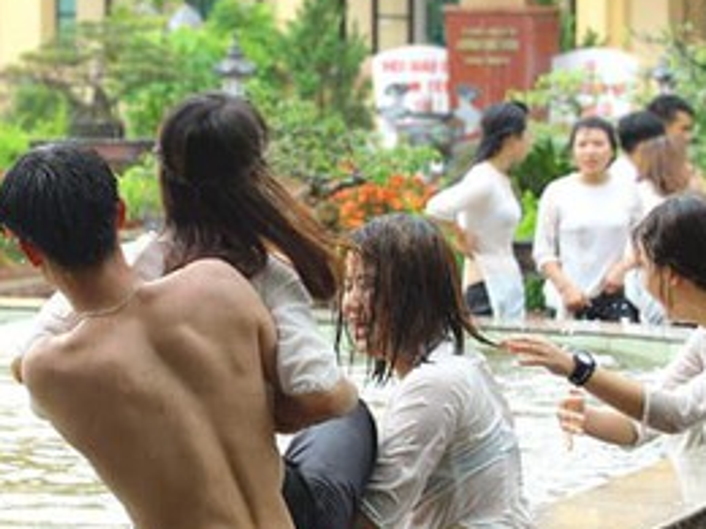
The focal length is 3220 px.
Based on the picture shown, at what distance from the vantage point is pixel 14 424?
1222 centimetres

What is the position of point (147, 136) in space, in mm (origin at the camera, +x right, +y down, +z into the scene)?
(-2034, -1267, 31891)

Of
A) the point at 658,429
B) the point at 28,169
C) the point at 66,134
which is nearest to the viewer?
the point at 28,169

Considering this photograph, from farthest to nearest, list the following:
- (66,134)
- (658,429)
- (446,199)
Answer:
(66,134) > (446,199) > (658,429)

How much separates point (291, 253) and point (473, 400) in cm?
50

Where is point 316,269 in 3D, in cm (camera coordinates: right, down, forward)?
(-6, 1, 545)

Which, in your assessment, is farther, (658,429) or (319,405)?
(658,429)

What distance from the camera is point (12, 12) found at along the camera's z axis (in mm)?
41140

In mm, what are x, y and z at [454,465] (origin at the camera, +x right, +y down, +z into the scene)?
(182, 359, 5742)

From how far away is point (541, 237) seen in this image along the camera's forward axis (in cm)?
1300

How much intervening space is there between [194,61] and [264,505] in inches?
1114

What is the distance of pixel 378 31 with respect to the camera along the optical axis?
1667 inches

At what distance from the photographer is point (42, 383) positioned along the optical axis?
504 cm

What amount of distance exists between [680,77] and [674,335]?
458 inches

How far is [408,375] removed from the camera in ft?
18.8

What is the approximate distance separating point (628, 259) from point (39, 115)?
2197cm

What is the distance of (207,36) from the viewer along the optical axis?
112 ft

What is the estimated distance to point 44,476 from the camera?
10.7 m

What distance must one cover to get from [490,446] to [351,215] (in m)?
13.2

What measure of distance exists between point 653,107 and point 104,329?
898cm

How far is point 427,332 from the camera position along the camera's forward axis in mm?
5738

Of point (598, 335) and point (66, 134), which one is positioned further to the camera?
point (66, 134)

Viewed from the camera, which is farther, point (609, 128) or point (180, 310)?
point (609, 128)
